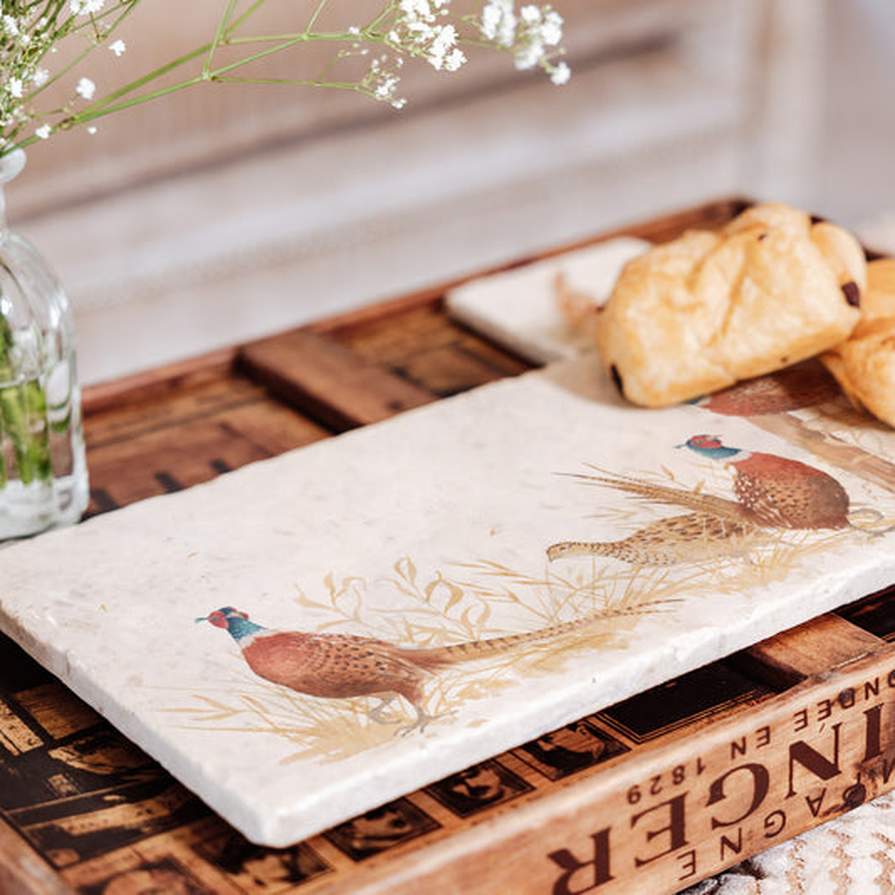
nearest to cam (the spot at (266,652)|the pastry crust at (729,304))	the spot at (266,652)
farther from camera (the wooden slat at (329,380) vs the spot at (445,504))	the wooden slat at (329,380)
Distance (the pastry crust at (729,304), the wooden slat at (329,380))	15.2 centimetres
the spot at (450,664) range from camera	59.7 centimetres
